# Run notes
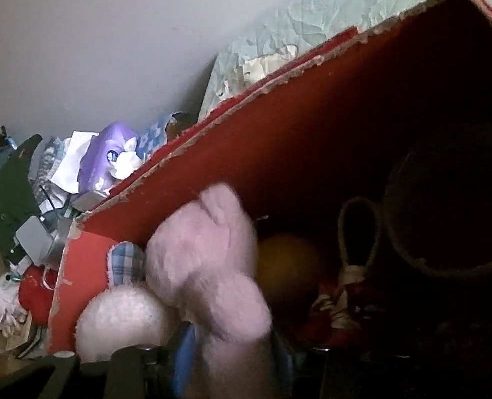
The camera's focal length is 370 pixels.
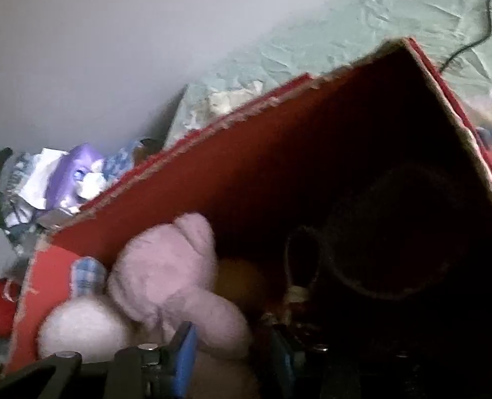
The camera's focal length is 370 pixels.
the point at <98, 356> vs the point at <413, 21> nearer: the point at <98, 356>
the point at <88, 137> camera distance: 733 millimeters
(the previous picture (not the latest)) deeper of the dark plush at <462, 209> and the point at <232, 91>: the point at <232, 91>
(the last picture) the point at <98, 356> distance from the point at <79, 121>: 615 millimeters
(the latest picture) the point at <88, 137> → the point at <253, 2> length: 448 millimeters
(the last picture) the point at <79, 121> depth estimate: 697 millimeters
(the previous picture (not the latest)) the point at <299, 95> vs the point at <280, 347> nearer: the point at <280, 347>
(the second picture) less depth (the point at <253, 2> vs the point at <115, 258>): the point at <115, 258>
